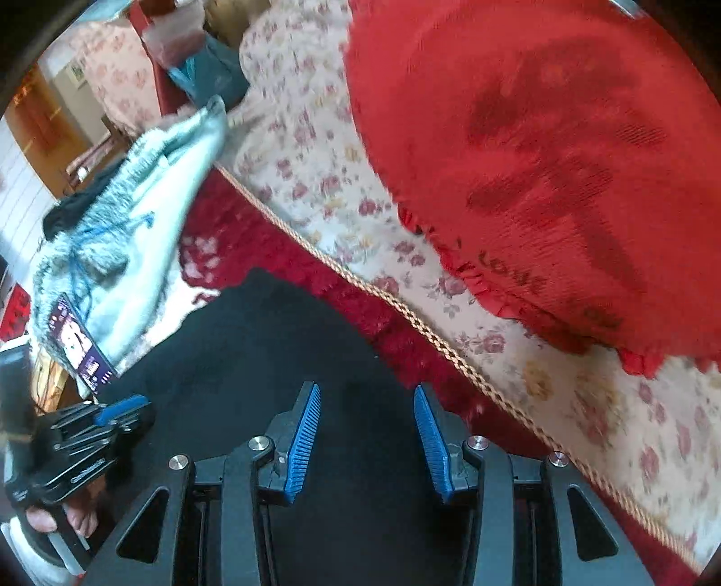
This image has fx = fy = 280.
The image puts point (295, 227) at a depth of 13.1 in.
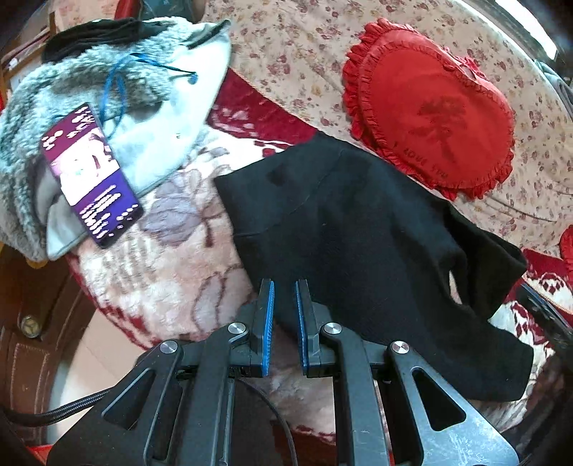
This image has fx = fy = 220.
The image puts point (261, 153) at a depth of 11.6 in.
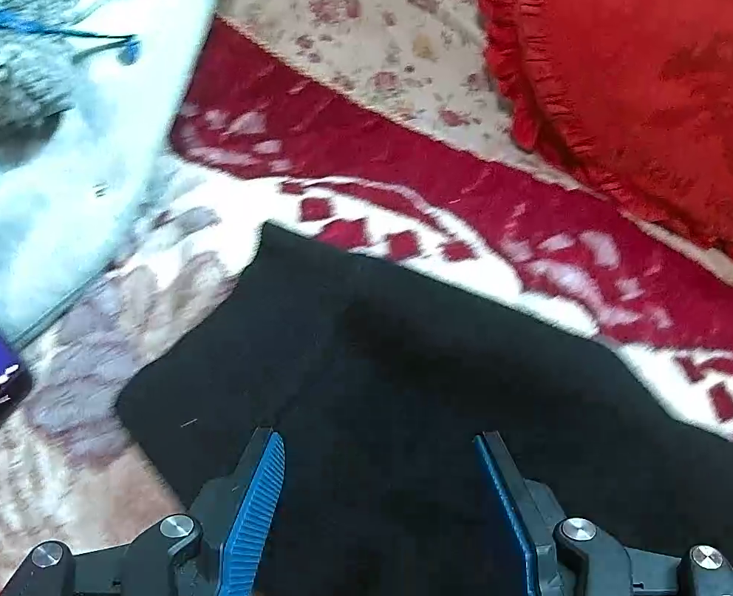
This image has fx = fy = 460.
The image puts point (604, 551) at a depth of 2.6 in.
